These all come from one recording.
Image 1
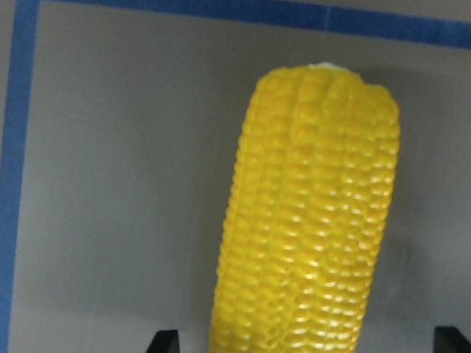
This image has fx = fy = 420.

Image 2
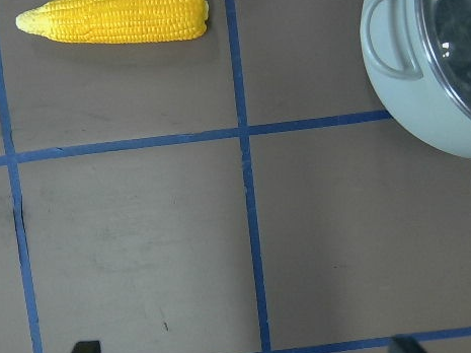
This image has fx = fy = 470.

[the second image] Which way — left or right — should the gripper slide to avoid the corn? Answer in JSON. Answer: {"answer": "right"}
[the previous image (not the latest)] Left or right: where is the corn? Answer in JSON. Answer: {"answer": "right"}
